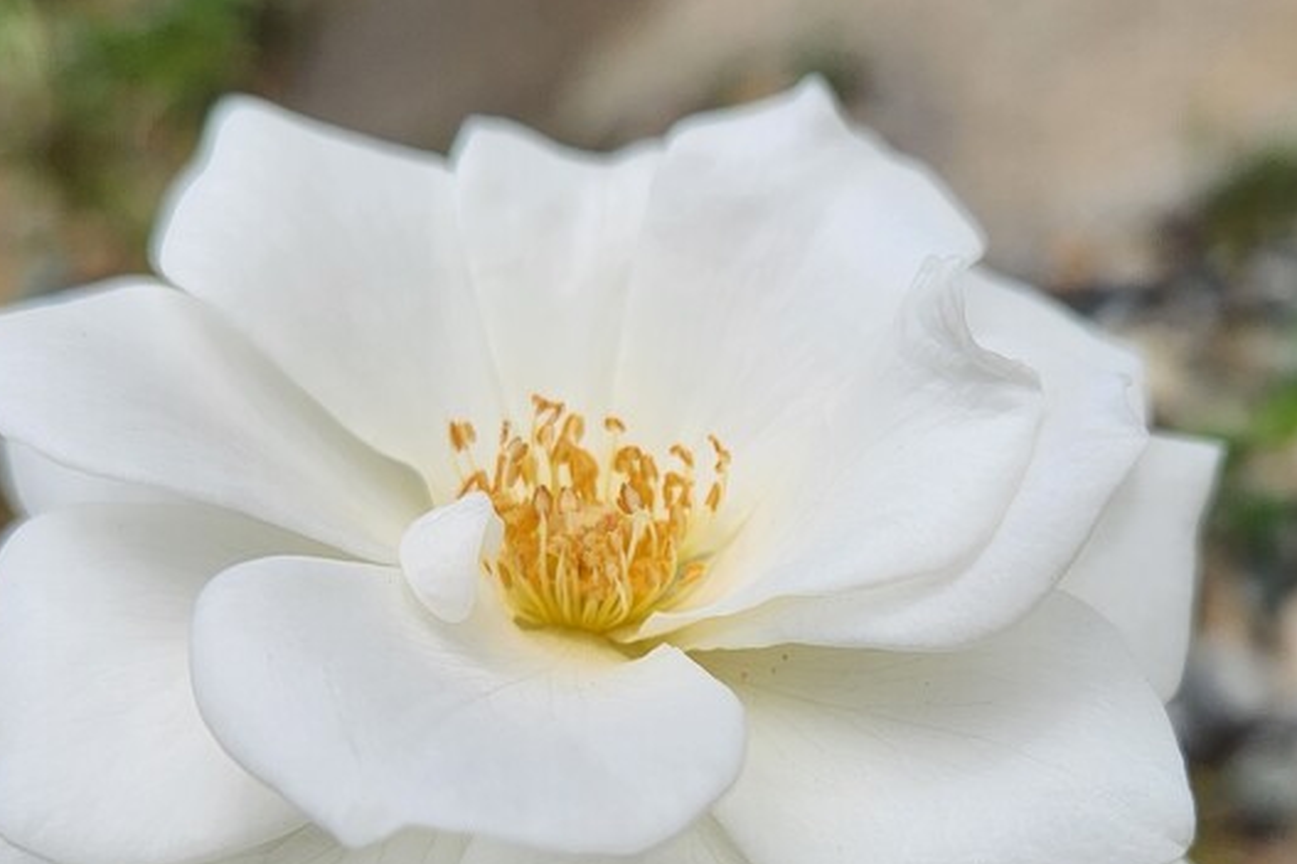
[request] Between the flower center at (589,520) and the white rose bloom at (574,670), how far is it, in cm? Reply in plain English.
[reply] Approximately 1.6 cm.
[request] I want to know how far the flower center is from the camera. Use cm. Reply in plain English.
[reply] It's roughly 18.4 cm from the lens.
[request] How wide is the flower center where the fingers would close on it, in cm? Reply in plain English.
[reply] Close to 2.1 cm.
